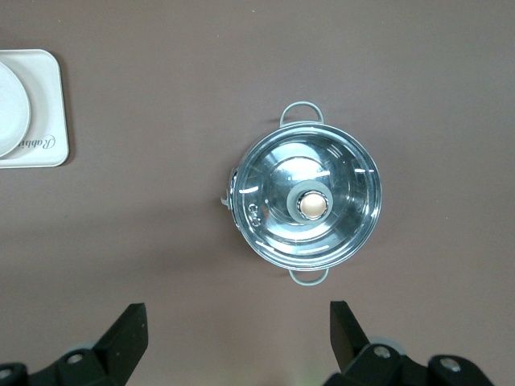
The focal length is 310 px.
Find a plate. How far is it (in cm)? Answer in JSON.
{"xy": [14, 104], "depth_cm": 59.9}
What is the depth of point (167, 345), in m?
0.667
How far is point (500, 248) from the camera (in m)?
0.649
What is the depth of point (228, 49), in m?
0.594
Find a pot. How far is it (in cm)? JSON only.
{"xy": [302, 200], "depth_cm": 45.1}
